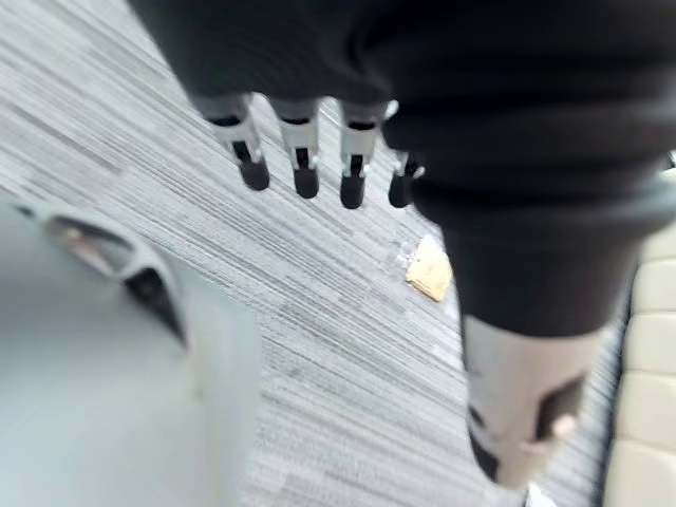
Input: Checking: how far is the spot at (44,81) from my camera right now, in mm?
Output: 439 millimetres.
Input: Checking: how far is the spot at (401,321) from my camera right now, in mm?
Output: 636 millimetres.
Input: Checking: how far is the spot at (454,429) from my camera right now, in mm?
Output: 656 millimetres.
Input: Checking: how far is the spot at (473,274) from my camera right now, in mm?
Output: 72 millimetres.
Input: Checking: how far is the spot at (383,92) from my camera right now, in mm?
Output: 62 millimetres.
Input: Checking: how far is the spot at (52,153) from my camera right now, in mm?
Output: 434 millimetres.
